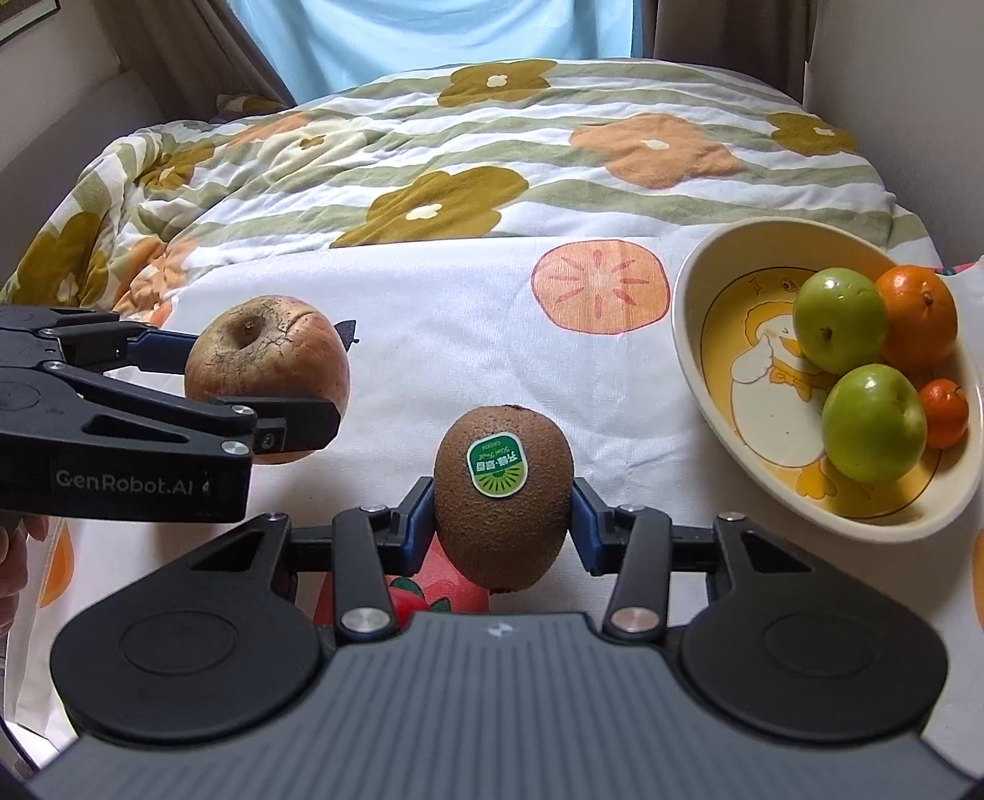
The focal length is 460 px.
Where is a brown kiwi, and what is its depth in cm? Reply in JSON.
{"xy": [500, 543], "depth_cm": 11.9}
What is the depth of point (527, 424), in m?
0.13
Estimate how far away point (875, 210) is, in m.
0.51
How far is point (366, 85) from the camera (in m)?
1.01
